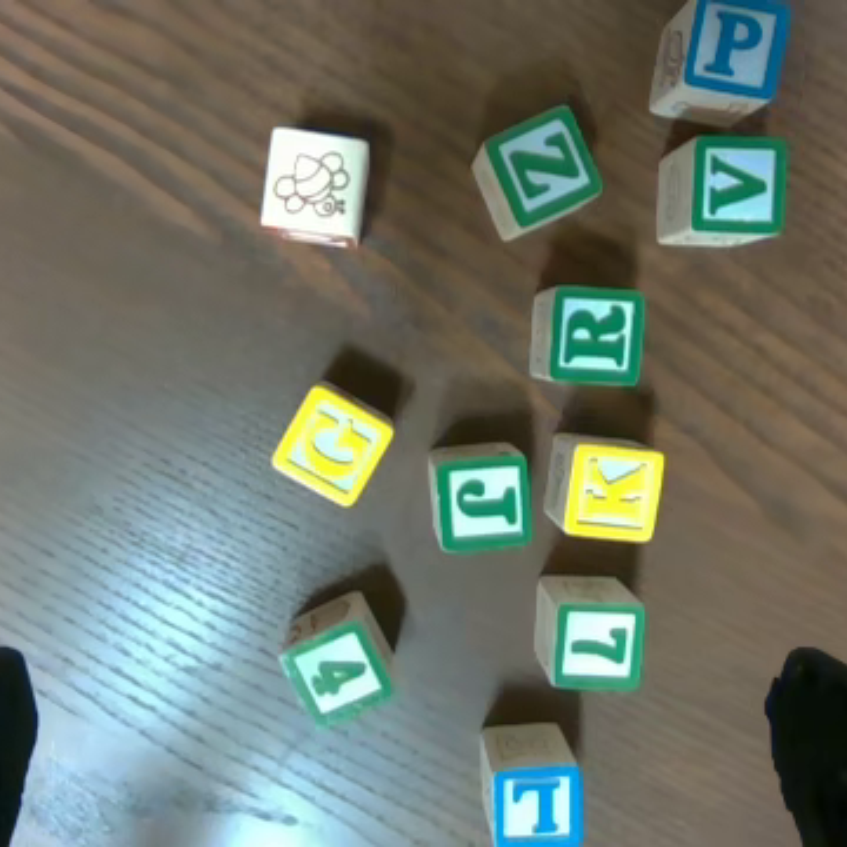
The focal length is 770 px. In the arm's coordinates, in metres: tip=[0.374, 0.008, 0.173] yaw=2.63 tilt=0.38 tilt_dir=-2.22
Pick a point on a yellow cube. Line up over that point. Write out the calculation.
Yellow cube: pixel (335, 443)
Going straight down, the gripper lands at: (366, 491)
Error right in the image ≈ -0.011 m
Error up in the image ≈ 0.016 m
Image right, in the arm's axes = (cos(yaw), sin(yaw)) = (cos(2.63), sin(2.63)) = (-0.872, 0.490)
Image up, in the arm's axes = (-sin(yaw), cos(yaw)) = (-0.490, -0.872)
Move = error right × image right + error up × image up = -0.011 × (-0.872, 0.490) + 0.016 × (-0.490, -0.872) = (0.002, -0.019) m
Target = tip + move = (0.374, 0.008) + (0.002, -0.019) = (0.376, -0.011) m
Distance to move = √(0.002² + (-0.019)²) = 0.019 m
Already lined up (within 0.02 m)? 0.019 < 0.02, so yes
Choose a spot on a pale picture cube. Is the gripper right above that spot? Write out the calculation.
Pale picture cube: pixel (321, 161)
Going straight down, the gripper lands at: (366, 491)
Error right in the image ≈ -0.016 m
Error up in the image ≈ 0.104 m
Image right, in the arm's axes = (cos(yaw), sin(yaw)) = (cos(2.63), sin(2.63)) = (-0.872, 0.490)
Image up, in the arm's axes = (-sin(yaw), cos(yaw)) = (-0.490, -0.872)
Move = error right × image right + error up × image up = -0.016 × (-0.872, 0.490) + 0.104 × (-0.490, -0.872) = (-0.037, -0.099) m
Target = tip + move = (0.374, 0.008) + (-0.037, -0.099) = (0.337, -0.091) m
Distance to move = √((-0.037)² + (-0.099)²) = 0.106 m
Lined up (within 0.02 m)? 0.106 ≥ 0.02, so no
